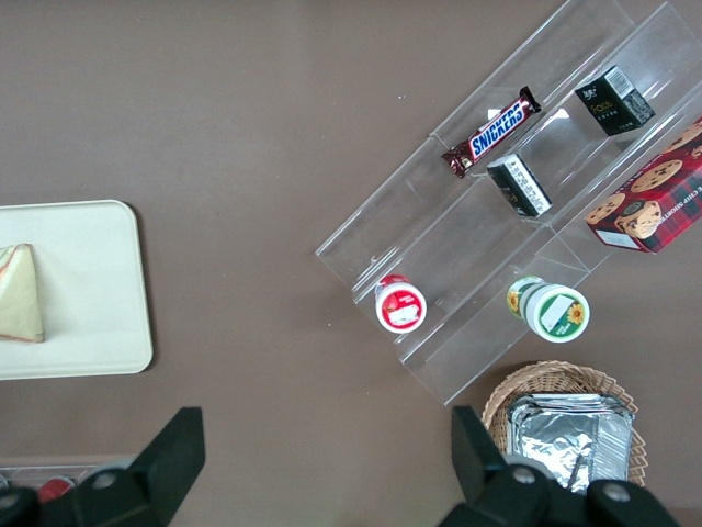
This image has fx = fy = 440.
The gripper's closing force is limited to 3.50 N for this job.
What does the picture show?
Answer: A brownish-grey table seen from above holds a pale tray with a wedge of food, a clear divided organizer with small packages and containers, and a woven basket with a foil-wrapped item, with black gripper parts at the bottom edge.
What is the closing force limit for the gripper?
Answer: The closing force limit is 3.50 N.
Point (193, 152) to the tray @ (89, 286), how far?
Answer: 242 mm
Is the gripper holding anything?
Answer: Nothing visible
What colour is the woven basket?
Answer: Light brown
